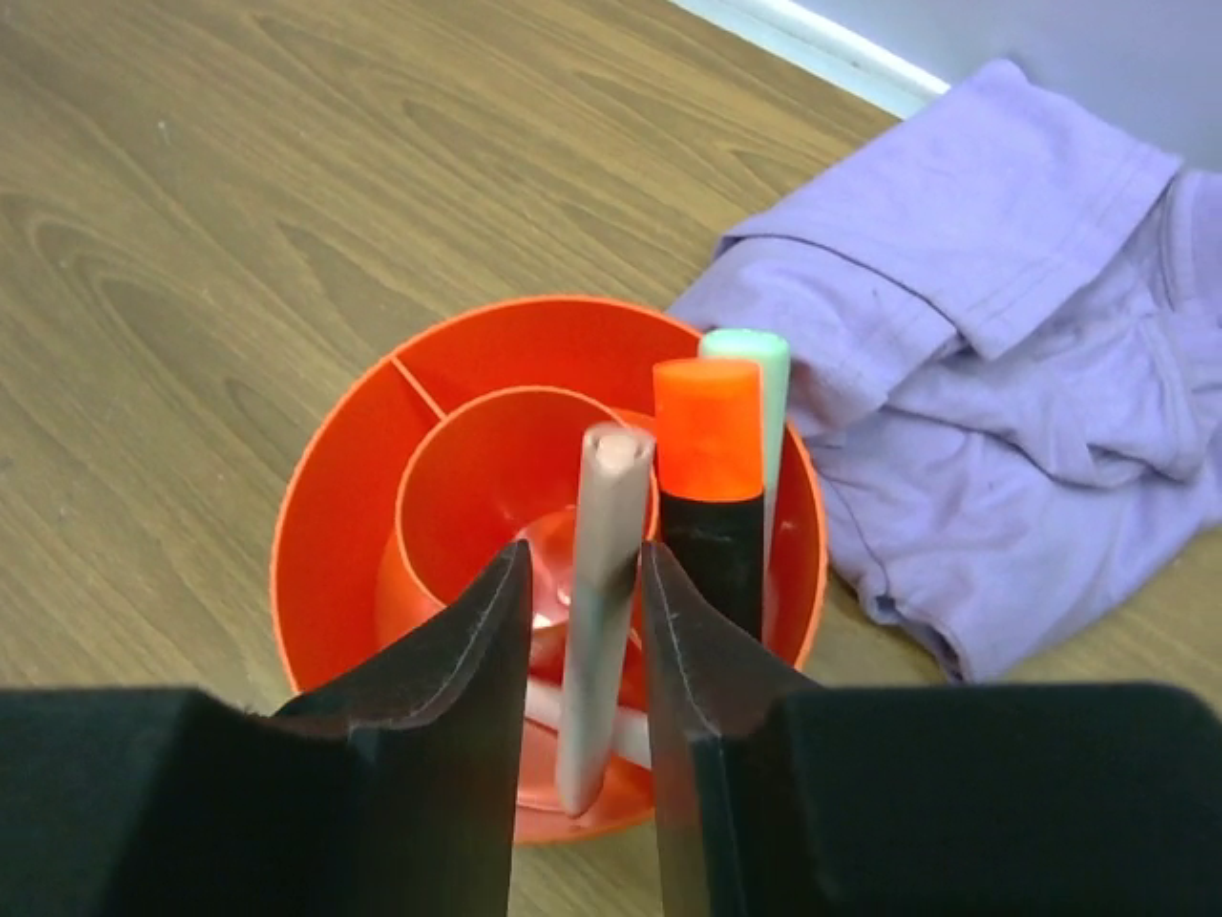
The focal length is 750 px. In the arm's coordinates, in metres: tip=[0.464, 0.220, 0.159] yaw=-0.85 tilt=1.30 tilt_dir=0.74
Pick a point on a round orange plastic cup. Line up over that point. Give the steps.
Round orange plastic cup: at (596, 348)
Where the gripper would land: (585, 561)
Gap right in the picture ≈ -0.004 m
Gap up in the picture ≈ 0.088 m
Picture right, in the arm's axes = (cos(yaw), sin(yaw)) = (cos(-0.85), sin(-0.85)) = (0.660, -0.751)
Picture up, in the arm's axes = (-sin(yaw), cos(yaw)) = (0.751, 0.660)
Move = gap right · picture right + gap up · picture up = -0.004 · (0.660, -0.751) + 0.088 · (0.751, 0.660) = (0.063, 0.061) m
Goal = tip + move = (0.464, 0.220) + (0.063, 0.061) = (0.527, 0.281) m
Length of the move = √(0.063² + 0.061²) = 0.088 m
Already lined up (within 0.02 m)? 0.088 ≥ 0.02, so no
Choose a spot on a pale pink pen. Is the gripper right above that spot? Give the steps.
Pale pink pen: at (617, 453)
Where the gripper would land: (585, 561)
Gap right in the picture ≈ 0.008 m
Gap up in the picture ≈ 0.013 m
Picture right, in the arm's axes = (cos(yaw), sin(yaw)) = (cos(-0.85), sin(-0.85)) = (0.660, -0.751)
Picture up, in the arm's axes = (-sin(yaw), cos(yaw)) = (0.751, 0.660)
Move = gap right · picture right + gap up · picture up = 0.008 · (0.660, -0.751) + 0.013 · (0.751, 0.660) = (0.015, 0.003) m
Goal = tip + move = (0.464, 0.220) + (0.015, 0.003) = (0.479, 0.223) m
Length of the move = √(0.015² + 0.003²) = 0.015 m
Lined up (within 0.02 m)? 0.015 < 0.02, so yes
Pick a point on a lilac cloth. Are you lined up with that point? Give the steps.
Lilac cloth: at (990, 291)
Where the gripper would land: (585, 561)
Gap right in the picture ≈ 0.139 m
Gap up in the picture ≈ 0.126 m
Picture right, in the arm's axes = (cos(yaw), sin(yaw)) = (cos(-0.85), sin(-0.85)) = (0.660, -0.751)
Picture up, in the arm's axes = (-sin(yaw), cos(yaw)) = (0.751, 0.660)
Move = gap right · picture right + gap up · picture up = 0.139 · (0.660, -0.751) + 0.126 · (0.751, 0.660) = (0.186, -0.021) m
Goal = tip + move = (0.464, 0.220) + (0.186, -0.021) = (0.650, 0.199) m
Length of the move = √(0.186² + (-0.021)²) = 0.187 m
Lined up (within 0.02 m)? 0.187 ≥ 0.02, so no
